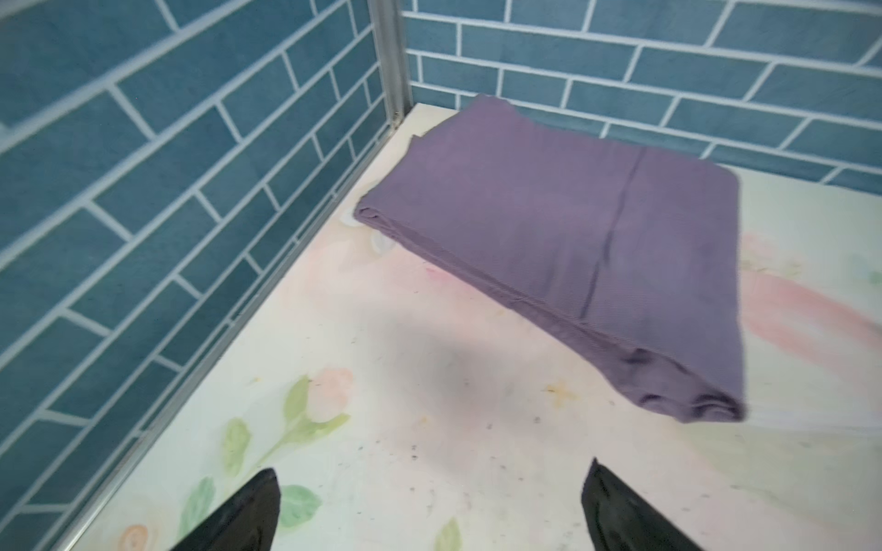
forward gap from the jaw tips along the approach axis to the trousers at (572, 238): 0.246 m
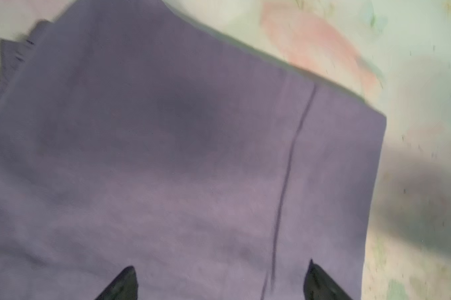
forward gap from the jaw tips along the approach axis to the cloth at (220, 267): 0.069 m
